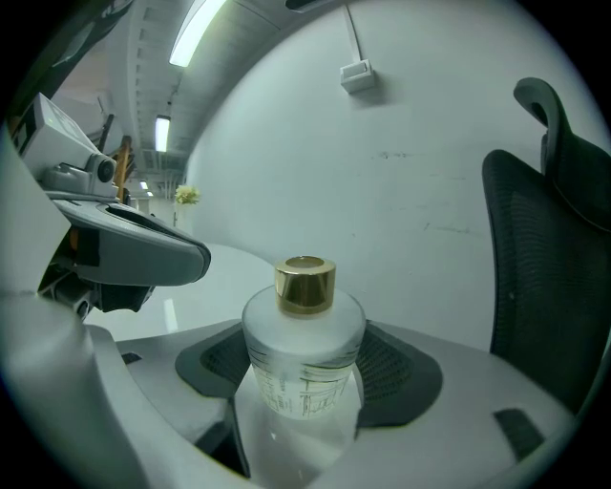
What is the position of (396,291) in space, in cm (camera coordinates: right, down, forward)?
(19.2, 10.3, 26.6)

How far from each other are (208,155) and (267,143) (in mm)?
1119

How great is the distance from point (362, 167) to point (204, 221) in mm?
1379

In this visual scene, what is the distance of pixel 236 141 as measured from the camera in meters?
0.738

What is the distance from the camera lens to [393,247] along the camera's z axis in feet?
0.884

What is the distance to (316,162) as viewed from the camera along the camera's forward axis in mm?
383

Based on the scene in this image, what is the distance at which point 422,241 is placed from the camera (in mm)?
233

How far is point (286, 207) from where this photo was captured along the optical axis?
18.53 inches

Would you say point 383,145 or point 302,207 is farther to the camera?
point 302,207

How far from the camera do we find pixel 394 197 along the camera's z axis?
26.3 cm

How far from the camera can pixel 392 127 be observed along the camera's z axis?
0.803 feet

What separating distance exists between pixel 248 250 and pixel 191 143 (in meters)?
3.290

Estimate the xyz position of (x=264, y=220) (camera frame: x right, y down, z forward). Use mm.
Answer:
(-161, -92, 554)

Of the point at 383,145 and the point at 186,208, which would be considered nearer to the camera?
the point at 383,145

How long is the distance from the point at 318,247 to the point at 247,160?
23.37 inches

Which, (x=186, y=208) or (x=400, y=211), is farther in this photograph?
(x=186, y=208)

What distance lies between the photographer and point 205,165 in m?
1.198
